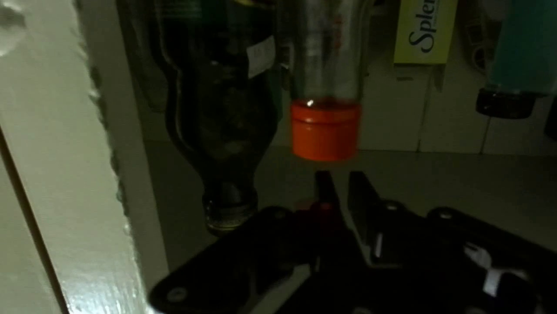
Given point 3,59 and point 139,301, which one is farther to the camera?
point 139,301

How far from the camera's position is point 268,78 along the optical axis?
0.552ft

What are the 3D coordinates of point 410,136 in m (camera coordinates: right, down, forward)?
(0.185, -0.031, 0.459)

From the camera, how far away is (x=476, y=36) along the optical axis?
377 mm

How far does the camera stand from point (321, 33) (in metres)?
0.125

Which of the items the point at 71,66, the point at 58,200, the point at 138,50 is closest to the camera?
the point at 71,66

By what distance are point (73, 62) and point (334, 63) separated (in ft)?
0.309

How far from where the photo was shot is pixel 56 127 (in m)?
0.119

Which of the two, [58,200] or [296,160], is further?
[296,160]

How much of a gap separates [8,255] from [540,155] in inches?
22.75

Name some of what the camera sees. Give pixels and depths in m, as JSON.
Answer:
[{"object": "orange-red cap", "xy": [326, 117], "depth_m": 0.132}, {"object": "black cap", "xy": [506, 104], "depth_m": 0.277}, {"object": "dark pinched-neck bottle", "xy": [222, 114], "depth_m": 0.164}, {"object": "cream-painted cabinet", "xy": [48, 130], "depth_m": 0.119}]

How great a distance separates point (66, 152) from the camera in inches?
4.82

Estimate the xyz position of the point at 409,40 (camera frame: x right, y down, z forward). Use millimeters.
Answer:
(123, -114, 308)

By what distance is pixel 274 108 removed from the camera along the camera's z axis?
0.589 ft

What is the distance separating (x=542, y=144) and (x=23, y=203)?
56.6 cm

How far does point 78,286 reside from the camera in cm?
15.1

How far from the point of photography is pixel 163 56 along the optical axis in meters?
0.154

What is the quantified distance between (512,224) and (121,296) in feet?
1.174
